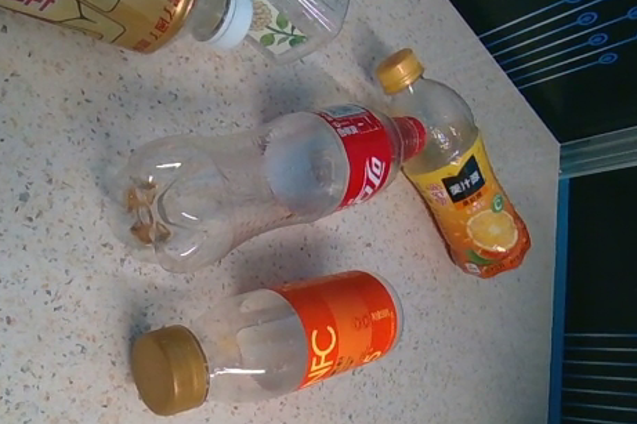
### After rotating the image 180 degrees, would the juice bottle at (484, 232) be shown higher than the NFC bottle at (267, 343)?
no

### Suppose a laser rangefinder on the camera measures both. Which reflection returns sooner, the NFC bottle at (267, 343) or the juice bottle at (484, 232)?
the NFC bottle

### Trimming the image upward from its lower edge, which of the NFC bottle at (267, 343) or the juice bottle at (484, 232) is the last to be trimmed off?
the juice bottle

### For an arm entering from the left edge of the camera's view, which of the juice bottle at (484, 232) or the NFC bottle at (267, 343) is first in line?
the NFC bottle

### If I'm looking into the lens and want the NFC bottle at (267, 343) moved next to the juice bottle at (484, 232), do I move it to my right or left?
left

